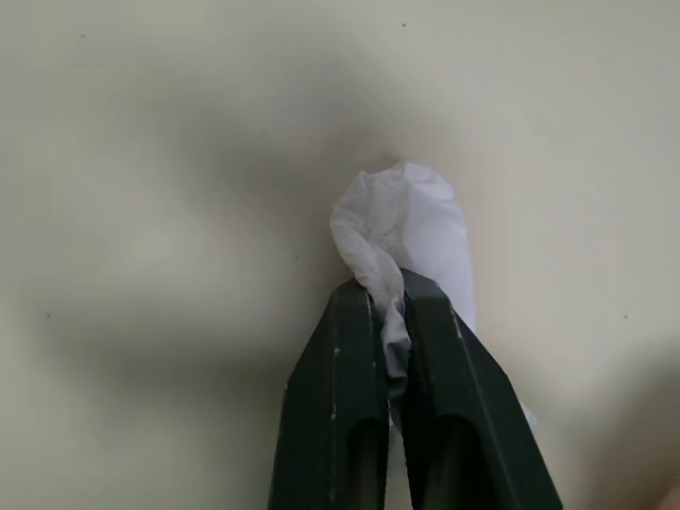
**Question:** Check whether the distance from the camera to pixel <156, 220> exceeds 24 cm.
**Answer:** No.

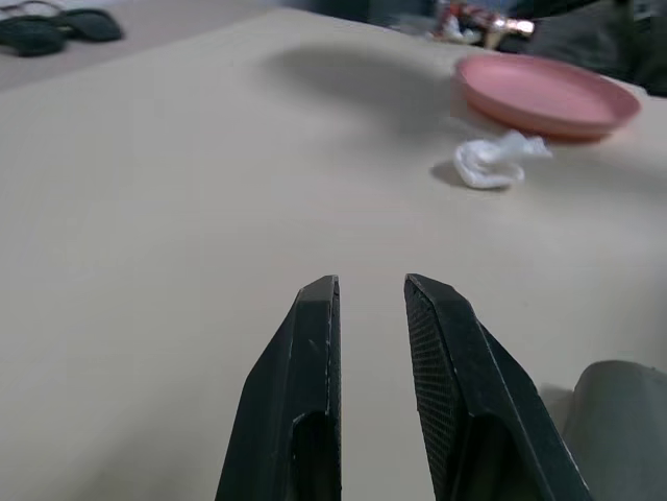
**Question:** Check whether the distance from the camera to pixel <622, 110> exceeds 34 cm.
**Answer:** Yes.

